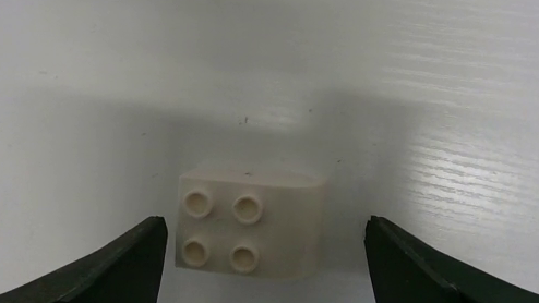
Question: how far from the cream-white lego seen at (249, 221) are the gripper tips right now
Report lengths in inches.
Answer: 0.7 in.

